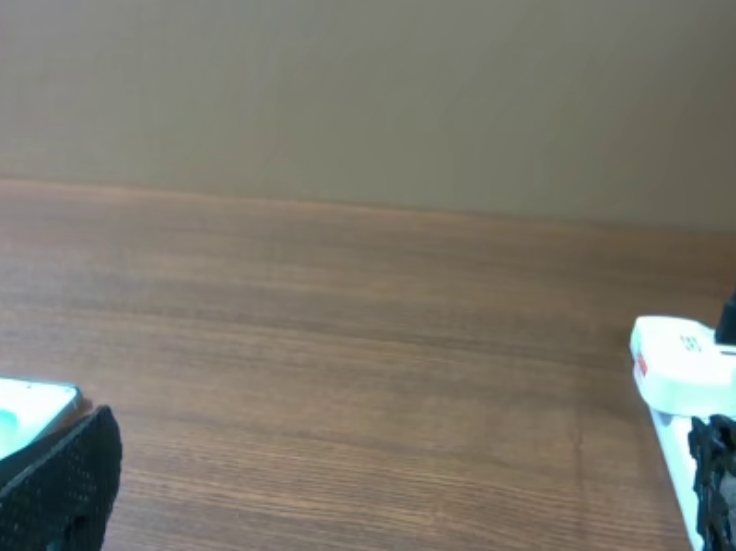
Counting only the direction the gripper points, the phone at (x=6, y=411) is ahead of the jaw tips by 19.1 centimetres.
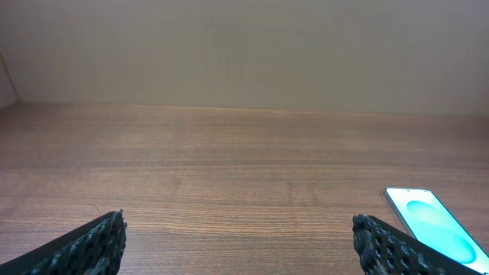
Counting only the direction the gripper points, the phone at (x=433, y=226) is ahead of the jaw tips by 15.8 centimetres.
